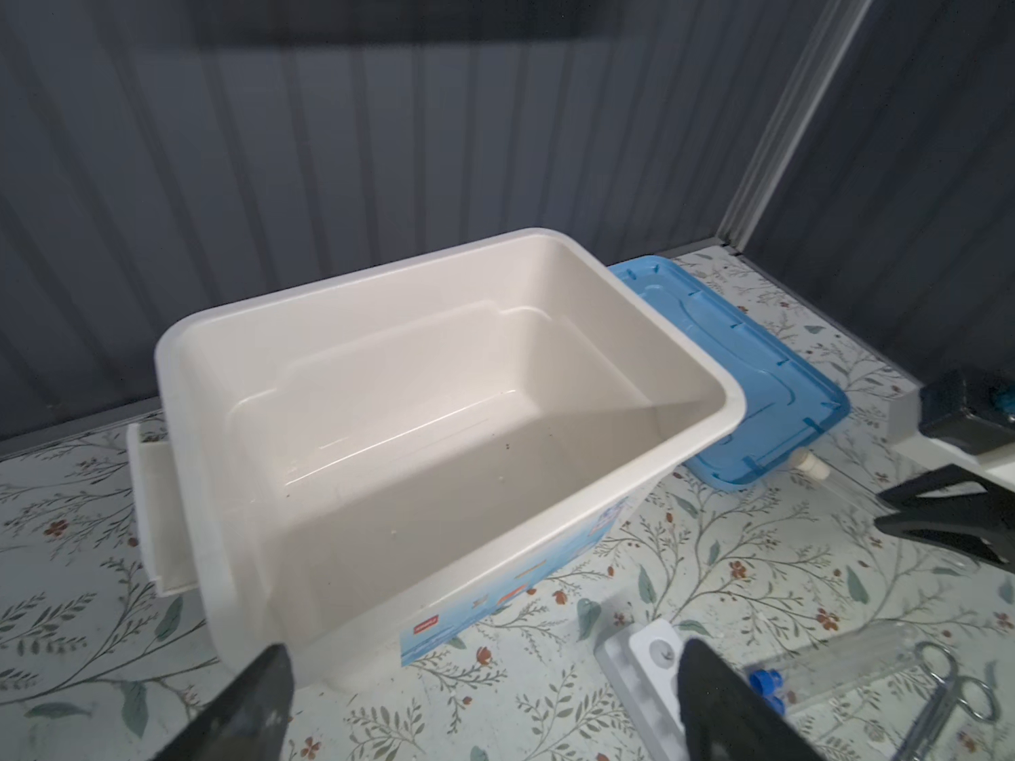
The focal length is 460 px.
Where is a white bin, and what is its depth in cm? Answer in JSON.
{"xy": [426, 416], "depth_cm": 46.7}
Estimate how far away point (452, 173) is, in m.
0.499
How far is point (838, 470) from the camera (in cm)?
49.1
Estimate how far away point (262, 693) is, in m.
0.082
